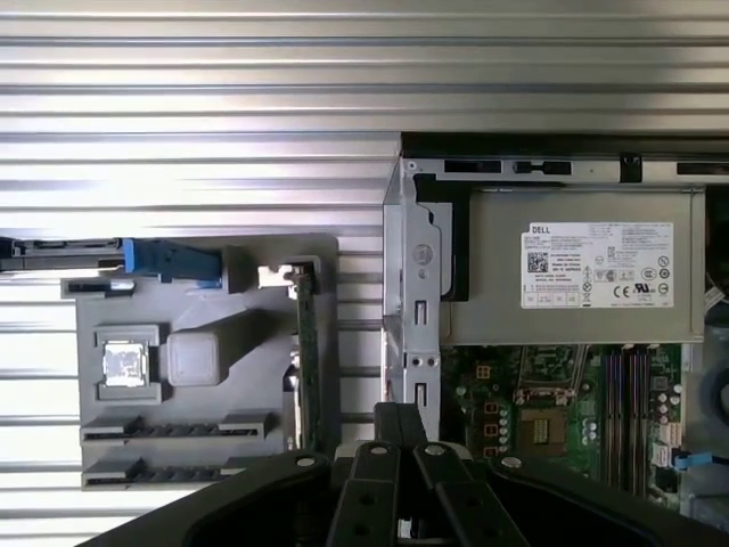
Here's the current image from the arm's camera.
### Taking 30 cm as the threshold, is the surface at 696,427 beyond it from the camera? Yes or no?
Yes

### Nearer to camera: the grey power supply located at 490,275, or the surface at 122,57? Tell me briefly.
I'd say the grey power supply located at 490,275.

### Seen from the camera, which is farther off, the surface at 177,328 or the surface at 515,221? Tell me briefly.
The surface at 177,328, by depth.

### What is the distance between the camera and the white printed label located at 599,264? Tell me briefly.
Roughly 22.3 cm from the viewpoint.

